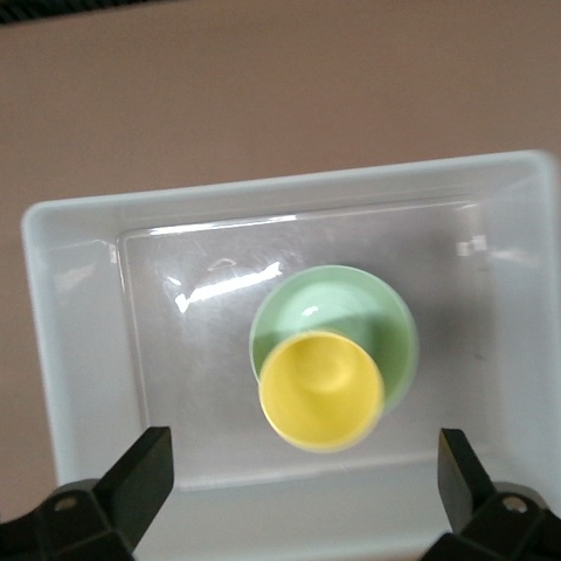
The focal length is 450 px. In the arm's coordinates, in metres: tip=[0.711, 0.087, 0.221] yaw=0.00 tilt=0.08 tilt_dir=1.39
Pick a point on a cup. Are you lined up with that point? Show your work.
Cup: pixel (319, 389)
Spot straight below the gripper: (317, 366)
Gap right in the picture ≈ 0.001 m
Gap up in the picture ≈ -0.018 m
Picture right, in the arm's axes = (cos(yaw), sin(yaw)) = (cos(0.00), sin(0.00)) = (1.000, 0.000)
Picture up, in the arm's axes = (-sin(yaw), cos(yaw)) = (0.000, 1.000)
Move = gap right × picture right + gap up × picture up = 0.001 × (1.000, 0.000) + (-0.018) × (0.000, 1.000) = (0.001, -0.018) m
Target = tip + move = (0.711, 0.087) + (0.001, -0.018) = (0.712, 0.069) m
Distance to move = √(0.001² + (-0.018)²) = 0.018 m
Lined up (within 0.02 m)? 0.018 < 0.02, so yes
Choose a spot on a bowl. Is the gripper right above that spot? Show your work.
Bowl: pixel (332, 306)
Spot straight below the gripper: (317, 366)
Gap right in the picture ≈ 0.012 m
Gap up in the picture ≈ 0.043 m
Picture right, in the arm's axes = (cos(yaw), sin(yaw)) = (cos(0.00), sin(0.00)) = (1.000, 0.000)
Picture up, in the arm's axes = (-sin(yaw), cos(yaw)) = (0.000, 1.000)
Move = gap right × picture right + gap up × picture up = 0.012 × (1.000, 0.000) + 0.043 × (0.000, 1.000) = (0.012, 0.043) m
Target = tip + move = (0.711, 0.087) + (0.012, 0.043) = (0.723, 0.130) m
Distance to move = √(0.012² + 0.043²) = 0.045 m
Lined up (within 0.02 m)? 0.045 ≥ 0.02, so no
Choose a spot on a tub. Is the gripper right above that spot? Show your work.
Tub: pixel (74, 351)
Spot straight below the gripper: (317, 366)
Gap right in the picture ≈ -0.166 m
Gap up in the picture ≈ 0.018 m
Picture right, in the arm's axes = (cos(yaw), sin(yaw)) = (cos(0.00), sin(0.00)) = (1.000, 0.000)
Picture up, in the arm's axes = (-sin(yaw), cos(yaw)) = (0.000, 1.000)
Move = gap right × picture right + gap up × picture up = -0.166 × (1.000, 0.000) + 0.018 × (0.000, 1.000) = (-0.166, 0.018) m
Target = tip + move = (0.711, 0.087) + (-0.166, 0.018) = (0.545, 0.105) m
Distance to move = √((-0.166)² + 0.018²) = 0.167 m
Lined up (within 0.02 m)? 0.167 ≥ 0.02, so no
